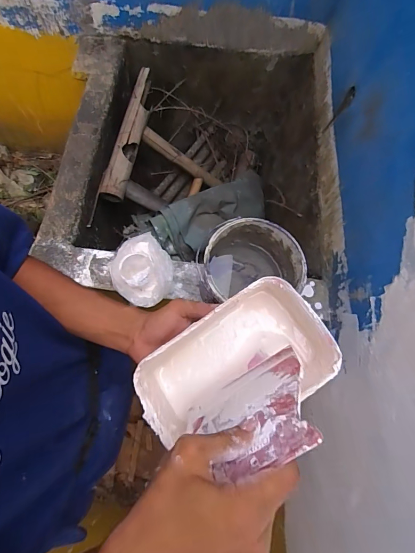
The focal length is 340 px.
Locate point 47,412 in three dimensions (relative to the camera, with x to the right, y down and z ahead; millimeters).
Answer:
(-178, 143, 371)

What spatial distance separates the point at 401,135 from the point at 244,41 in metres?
0.69

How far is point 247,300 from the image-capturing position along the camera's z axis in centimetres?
41.9

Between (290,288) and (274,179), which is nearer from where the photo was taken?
(290,288)

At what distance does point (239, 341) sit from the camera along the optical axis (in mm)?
420

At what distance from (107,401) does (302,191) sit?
823 mm

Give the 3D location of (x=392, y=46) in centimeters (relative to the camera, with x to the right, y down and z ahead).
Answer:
(37.1, -47.5, 67.5)

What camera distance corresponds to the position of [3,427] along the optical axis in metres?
0.30

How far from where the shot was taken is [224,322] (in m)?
0.42

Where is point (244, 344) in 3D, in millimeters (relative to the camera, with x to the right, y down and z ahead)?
(38, 73, 421)

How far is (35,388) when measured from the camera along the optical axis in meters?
0.36

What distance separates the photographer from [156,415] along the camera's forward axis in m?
0.35

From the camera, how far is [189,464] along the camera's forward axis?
0.26m

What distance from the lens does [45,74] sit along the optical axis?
1181 millimetres

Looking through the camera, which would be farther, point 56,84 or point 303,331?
point 56,84

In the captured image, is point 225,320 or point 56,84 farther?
point 56,84

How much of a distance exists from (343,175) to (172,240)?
53.1 cm

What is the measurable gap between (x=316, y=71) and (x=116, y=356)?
103.5 centimetres

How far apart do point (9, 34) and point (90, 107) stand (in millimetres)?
494

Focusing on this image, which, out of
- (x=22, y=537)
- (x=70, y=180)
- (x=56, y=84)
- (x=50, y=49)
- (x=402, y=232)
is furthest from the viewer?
(x=56, y=84)

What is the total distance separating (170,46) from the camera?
101.9 centimetres

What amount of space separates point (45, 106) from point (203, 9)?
0.90 metres

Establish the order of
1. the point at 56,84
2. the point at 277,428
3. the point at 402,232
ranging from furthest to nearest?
the point at 56,84, the point at 402,232, the point at 277,428
